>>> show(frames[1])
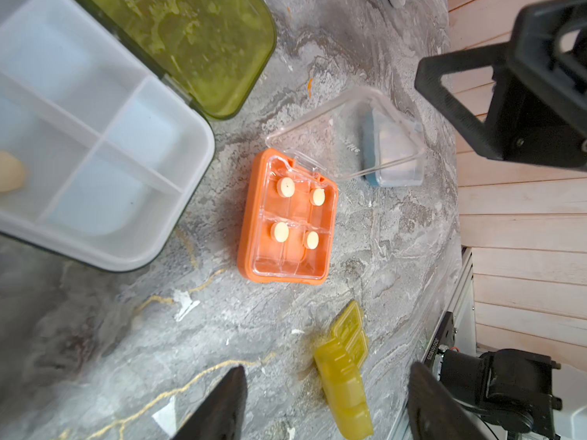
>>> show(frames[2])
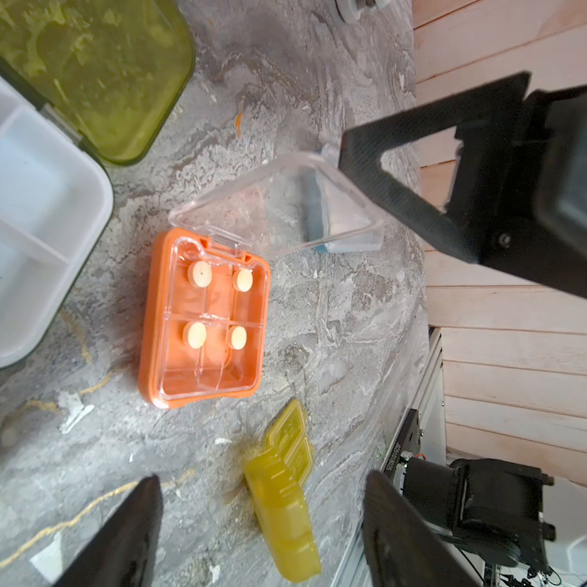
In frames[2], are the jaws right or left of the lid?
right
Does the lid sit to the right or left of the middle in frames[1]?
left
